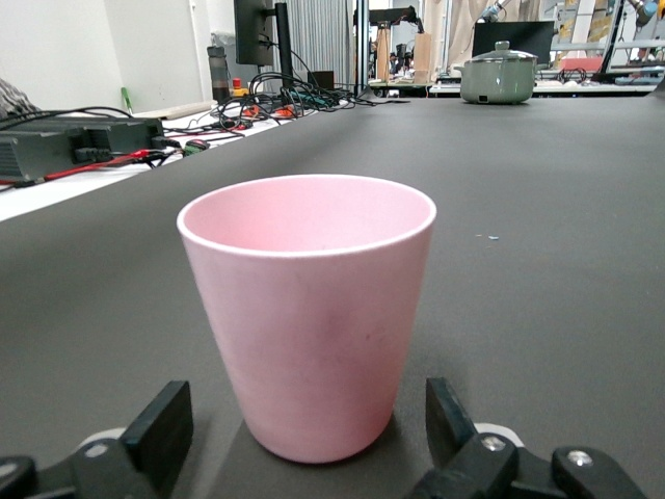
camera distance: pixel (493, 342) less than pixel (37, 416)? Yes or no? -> No.
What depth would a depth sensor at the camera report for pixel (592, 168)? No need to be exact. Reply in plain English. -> Around 49 cm.
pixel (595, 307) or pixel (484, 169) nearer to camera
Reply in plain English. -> I'd say pixel (595, 307).
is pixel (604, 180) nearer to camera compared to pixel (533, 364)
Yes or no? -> No.
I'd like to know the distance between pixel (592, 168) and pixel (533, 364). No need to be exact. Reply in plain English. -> ~42 cm
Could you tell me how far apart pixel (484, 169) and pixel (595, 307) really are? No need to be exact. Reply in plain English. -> I'd say 32 cm.
